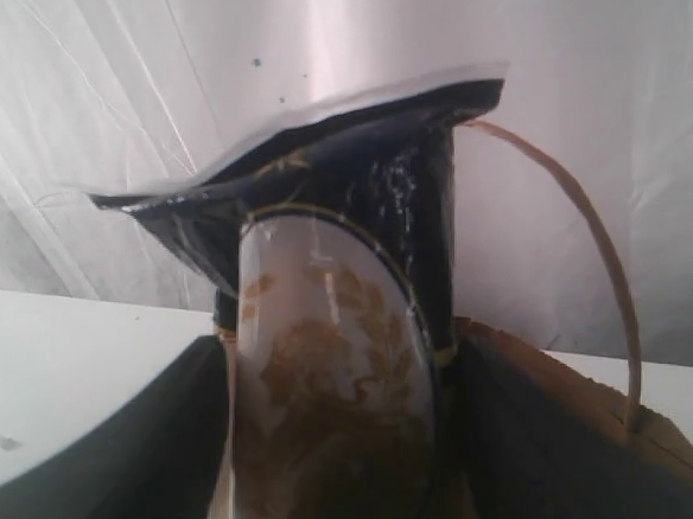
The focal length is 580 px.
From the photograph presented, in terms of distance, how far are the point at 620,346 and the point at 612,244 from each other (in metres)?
0.120

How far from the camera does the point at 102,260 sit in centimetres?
90.5

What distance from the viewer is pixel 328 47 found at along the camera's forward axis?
484mm

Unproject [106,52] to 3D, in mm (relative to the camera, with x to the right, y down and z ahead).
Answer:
(-250, -215, 596)

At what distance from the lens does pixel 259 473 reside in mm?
103

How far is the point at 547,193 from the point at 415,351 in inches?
17.37

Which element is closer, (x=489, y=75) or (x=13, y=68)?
(x=489, y=75)

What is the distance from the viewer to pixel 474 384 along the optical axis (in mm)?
98

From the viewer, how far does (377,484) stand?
102mm

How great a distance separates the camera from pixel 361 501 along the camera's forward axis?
0.102 meters

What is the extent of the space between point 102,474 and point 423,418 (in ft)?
0.177

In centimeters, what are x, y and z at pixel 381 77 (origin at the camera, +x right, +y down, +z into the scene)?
(2.9, -15.2, 48.2)

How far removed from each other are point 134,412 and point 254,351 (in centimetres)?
2.5

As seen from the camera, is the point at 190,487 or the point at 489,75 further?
the point at 489,75

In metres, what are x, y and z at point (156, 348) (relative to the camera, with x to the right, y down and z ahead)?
(-0.231, 0.108, 0.714)

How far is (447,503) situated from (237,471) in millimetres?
36

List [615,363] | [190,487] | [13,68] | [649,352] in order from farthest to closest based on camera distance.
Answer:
1. [13,68]
2. [649,352]
3. [615,363]
4. [190,487]

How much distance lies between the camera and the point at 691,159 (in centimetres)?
44.0

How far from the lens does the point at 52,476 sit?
6.9cm

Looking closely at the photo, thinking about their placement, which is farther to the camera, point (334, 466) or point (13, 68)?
point (13, 68)

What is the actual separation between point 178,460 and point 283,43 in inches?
18.63

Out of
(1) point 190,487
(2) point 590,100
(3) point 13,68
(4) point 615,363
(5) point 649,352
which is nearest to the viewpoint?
(1) point 190,487

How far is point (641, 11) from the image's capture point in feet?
1.242
